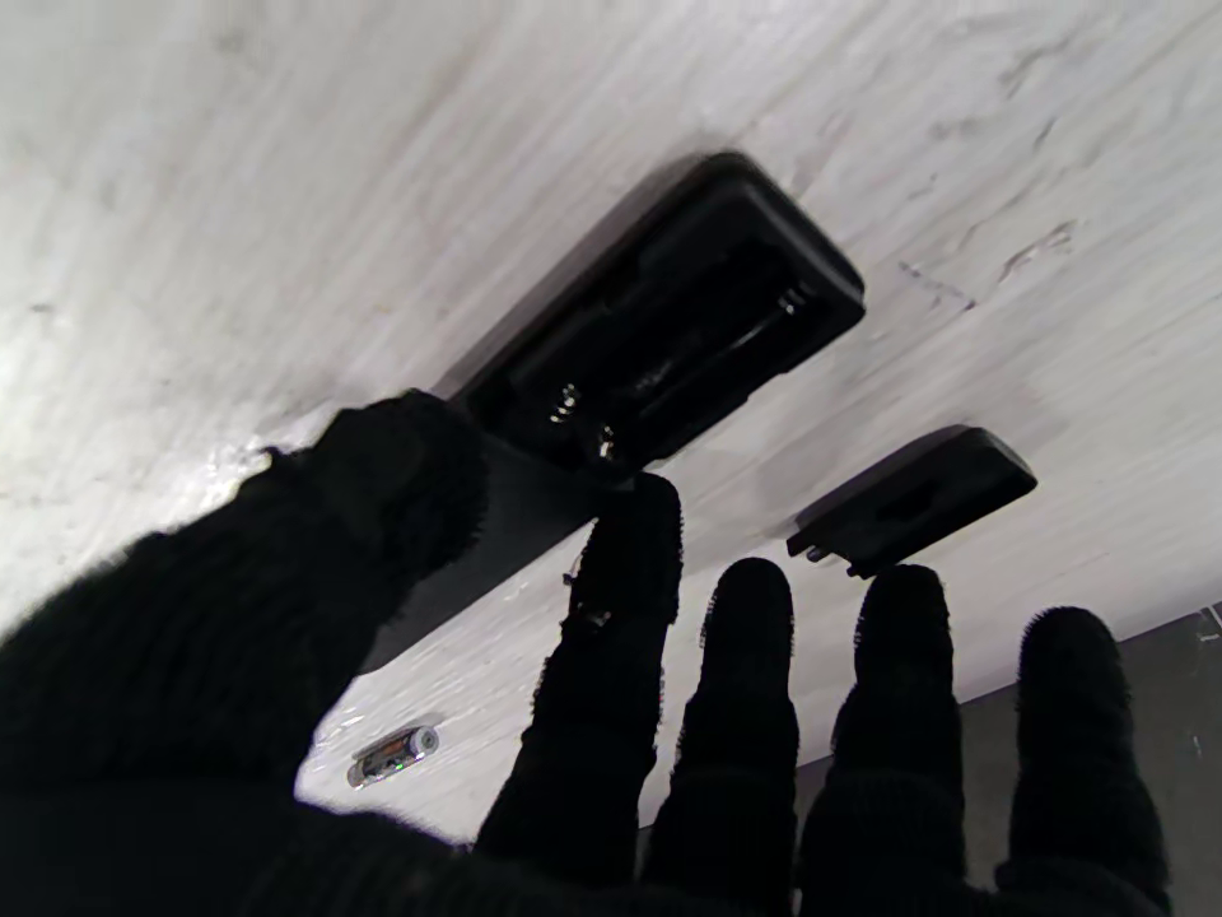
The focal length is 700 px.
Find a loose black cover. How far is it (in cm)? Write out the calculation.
Pixel: (910, 497)
Edge pixels: (804, 555), (1009, 447)
Apparent span = √((1009 - 804)² + (555 - 447)²) = 232 px
True span ≈ 6.0 cm
Distance = focal length · true span / apparent span = 700 · 6.0 / 232 = 18.1 cm
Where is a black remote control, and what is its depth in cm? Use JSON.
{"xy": [660, 343], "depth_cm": 10.6}
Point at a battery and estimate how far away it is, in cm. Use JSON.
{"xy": [392, 752], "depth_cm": 25.4}
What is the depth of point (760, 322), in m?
0.10
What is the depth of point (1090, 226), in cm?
11.6
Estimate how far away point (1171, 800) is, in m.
0.40
